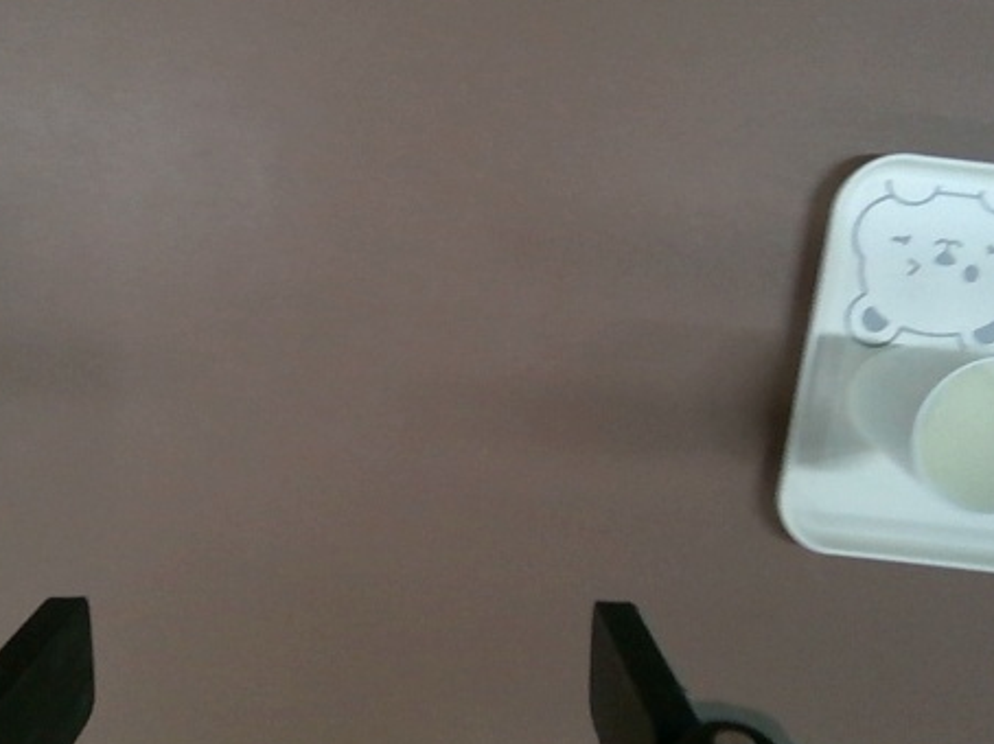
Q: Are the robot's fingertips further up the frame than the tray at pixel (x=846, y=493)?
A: no
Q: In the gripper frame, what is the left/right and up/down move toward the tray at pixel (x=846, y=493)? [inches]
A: 10.3 in right, 2.3 in down
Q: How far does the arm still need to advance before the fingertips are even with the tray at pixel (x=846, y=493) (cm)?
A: 30.4 cm
